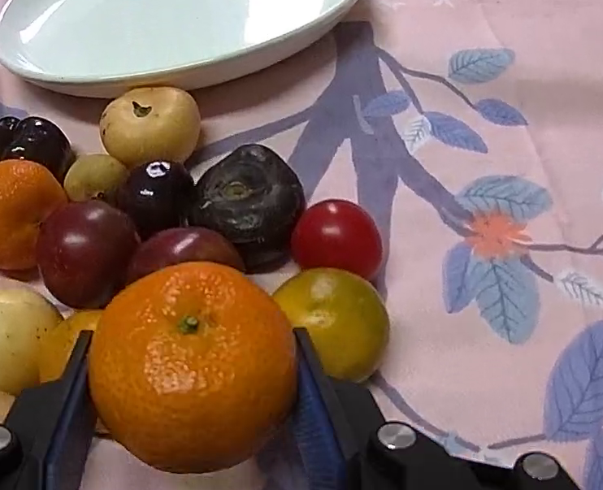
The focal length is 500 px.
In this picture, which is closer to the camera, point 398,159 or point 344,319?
point 344,319

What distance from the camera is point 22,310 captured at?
0.142m

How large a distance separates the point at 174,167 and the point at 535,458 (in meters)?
0.163

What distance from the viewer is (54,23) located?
0.995 ft

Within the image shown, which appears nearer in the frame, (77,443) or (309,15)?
(77,443)

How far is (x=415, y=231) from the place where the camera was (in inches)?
7.61

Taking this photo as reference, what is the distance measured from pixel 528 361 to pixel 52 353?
0.153 metres

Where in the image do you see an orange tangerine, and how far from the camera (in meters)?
[192, 364], 0.091 meters

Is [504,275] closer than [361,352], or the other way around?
[361,352]

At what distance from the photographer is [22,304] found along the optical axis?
0.471ft

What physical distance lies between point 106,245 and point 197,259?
0.035m

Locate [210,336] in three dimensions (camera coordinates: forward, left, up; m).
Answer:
(0.095, 0.017, -0.018)

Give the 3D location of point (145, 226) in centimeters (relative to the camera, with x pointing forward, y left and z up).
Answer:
(18.4, 5.9, 0.7)

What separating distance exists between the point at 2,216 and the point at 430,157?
0.182 metres

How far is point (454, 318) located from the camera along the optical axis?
169 millimetres

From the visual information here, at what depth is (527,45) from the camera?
0.837ft

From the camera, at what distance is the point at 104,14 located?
0.308 metres

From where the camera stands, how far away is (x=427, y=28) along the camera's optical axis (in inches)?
10.81
